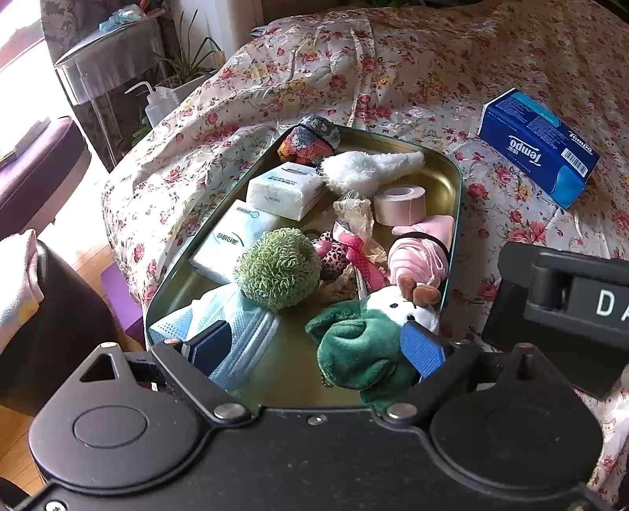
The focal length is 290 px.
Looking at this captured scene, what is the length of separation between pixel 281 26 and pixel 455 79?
29.8 cm

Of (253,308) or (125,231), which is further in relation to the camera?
(125,231)

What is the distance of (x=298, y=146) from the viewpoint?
28.0cm

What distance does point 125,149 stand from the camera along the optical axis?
0.771 m

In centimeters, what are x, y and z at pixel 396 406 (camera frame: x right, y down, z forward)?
(1.8, 3.5, 6.1)

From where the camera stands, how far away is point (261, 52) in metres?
0.373

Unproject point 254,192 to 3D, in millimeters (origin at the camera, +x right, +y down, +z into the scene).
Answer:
(-54, -55, 243)

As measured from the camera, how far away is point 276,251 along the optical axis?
0.601ft

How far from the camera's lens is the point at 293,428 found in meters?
0.055

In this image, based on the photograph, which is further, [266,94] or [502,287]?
[266,94]

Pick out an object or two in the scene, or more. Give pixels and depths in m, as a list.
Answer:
- tin tray [456,173]: 0.274 m
- green plush [356,346]: 0.163 m

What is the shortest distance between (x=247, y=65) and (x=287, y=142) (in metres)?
0.217

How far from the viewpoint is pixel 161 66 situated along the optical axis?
2.056 ft

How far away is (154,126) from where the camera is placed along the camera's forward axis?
1.808 feet

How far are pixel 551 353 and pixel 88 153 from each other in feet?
3.678

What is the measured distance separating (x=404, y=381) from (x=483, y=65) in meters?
0.587

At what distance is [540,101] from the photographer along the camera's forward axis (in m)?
0.374

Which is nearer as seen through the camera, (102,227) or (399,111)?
(399,111)
